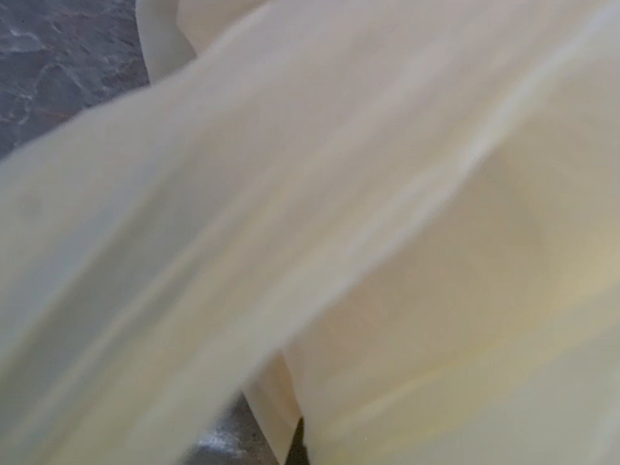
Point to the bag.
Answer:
[442,235]

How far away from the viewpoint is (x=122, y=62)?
106 millimetres

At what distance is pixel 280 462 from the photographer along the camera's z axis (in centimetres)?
13.2

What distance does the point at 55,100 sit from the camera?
10.0 cm

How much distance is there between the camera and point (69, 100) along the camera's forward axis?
0.332ft

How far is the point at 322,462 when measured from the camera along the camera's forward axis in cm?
7.7

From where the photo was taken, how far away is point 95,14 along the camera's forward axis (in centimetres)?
10.2
